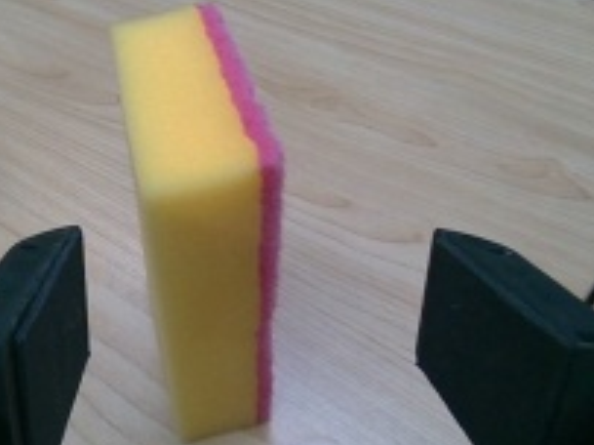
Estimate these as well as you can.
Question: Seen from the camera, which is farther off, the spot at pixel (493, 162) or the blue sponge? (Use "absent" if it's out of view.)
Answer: absent

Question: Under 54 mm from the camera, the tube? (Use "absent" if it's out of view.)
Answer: absent

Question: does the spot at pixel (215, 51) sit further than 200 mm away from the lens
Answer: no

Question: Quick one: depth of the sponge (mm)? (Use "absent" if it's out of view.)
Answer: approximately 129 mm

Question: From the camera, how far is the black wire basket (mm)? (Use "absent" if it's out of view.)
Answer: absent

